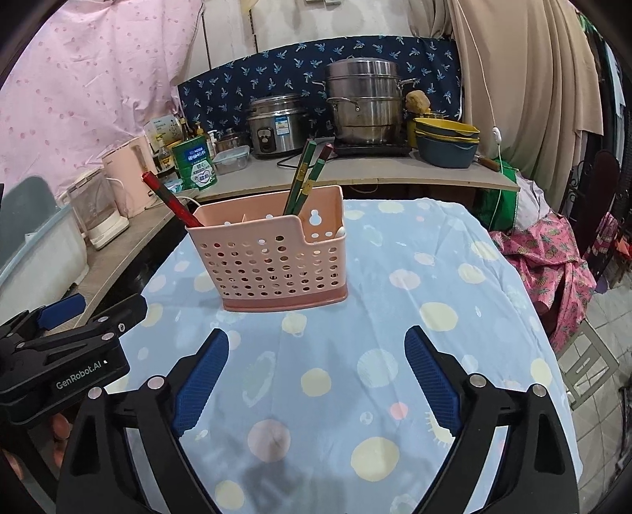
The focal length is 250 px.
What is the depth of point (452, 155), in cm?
63.5
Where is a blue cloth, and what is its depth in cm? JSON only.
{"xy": [316, 418], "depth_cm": 21.7}
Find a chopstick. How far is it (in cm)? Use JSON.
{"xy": [308, 152], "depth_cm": 19.9}
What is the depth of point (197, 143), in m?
0.665
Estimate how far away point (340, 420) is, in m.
0.213
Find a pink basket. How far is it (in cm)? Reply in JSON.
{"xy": [266, 261], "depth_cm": 28.5}
